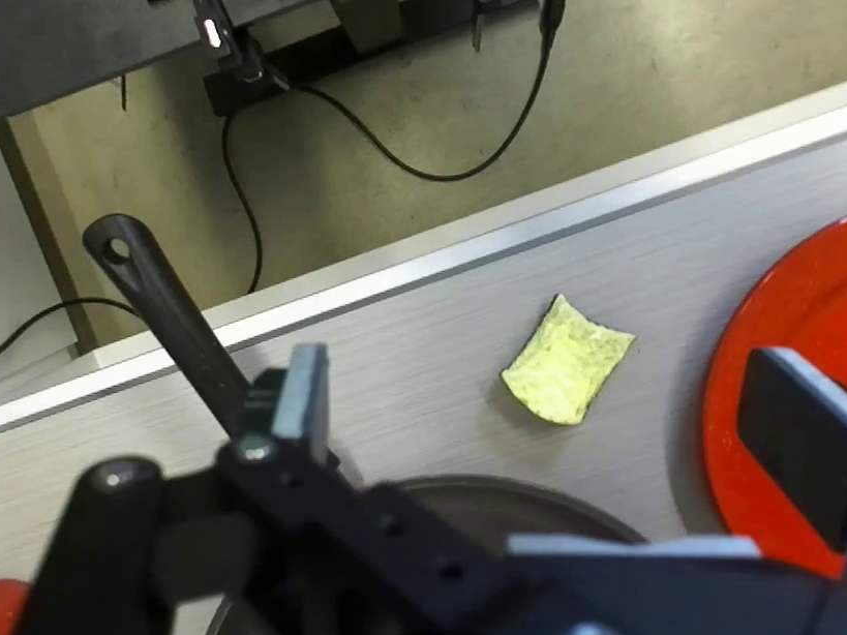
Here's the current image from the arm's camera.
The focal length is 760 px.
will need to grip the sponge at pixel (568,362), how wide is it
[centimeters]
About 5 cm across.
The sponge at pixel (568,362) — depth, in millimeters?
That's 441 mm.
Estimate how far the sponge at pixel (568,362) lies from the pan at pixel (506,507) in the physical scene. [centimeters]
approx 10 cm
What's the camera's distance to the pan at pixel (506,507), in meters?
Its depth is about 0.46 m.
